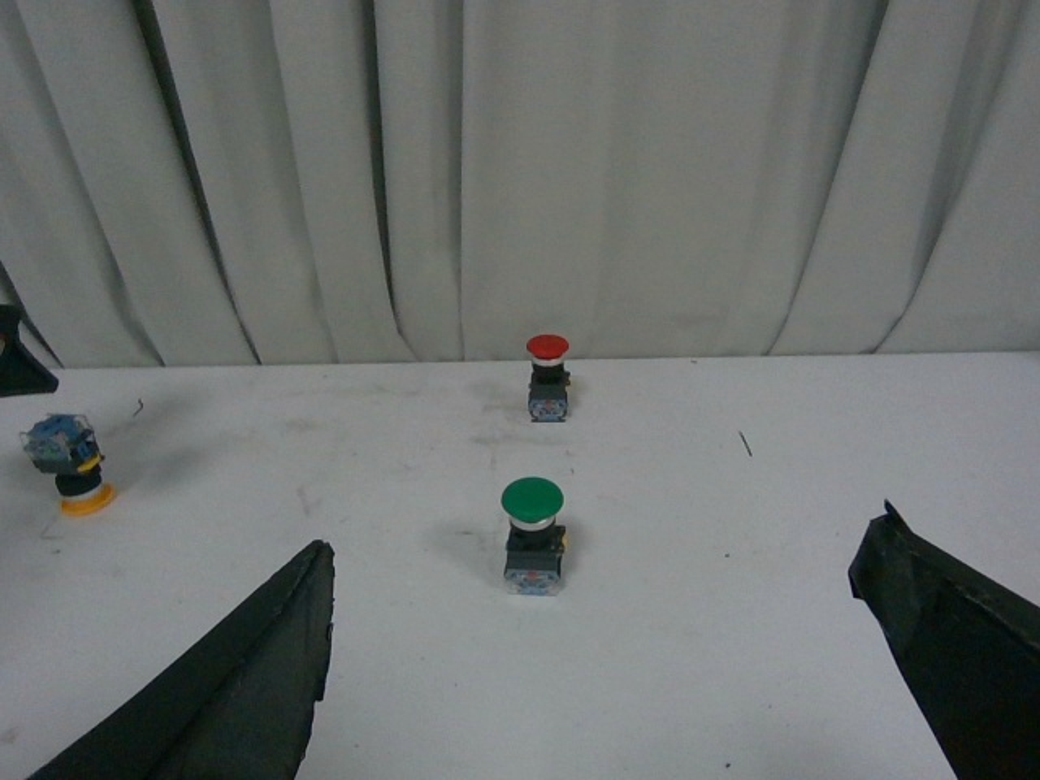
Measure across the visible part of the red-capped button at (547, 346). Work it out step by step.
True size ~ 3.6 cm
Endpoints: (527, 346), (567, 346)
Size in the image = 567 - 527 = 40 px
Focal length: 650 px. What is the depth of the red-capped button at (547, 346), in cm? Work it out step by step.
Depth = focal length * true size / size in the image = 650 * 3.6 / 40 = 58.5 cm
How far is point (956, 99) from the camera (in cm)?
56.2
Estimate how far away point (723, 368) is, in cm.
68.9
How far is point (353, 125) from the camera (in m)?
0.557
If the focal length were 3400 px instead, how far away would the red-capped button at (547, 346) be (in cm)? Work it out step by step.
Depth = focal length * true size / size in the image = 3400 * 3.6 / 40 = 306.0 cm
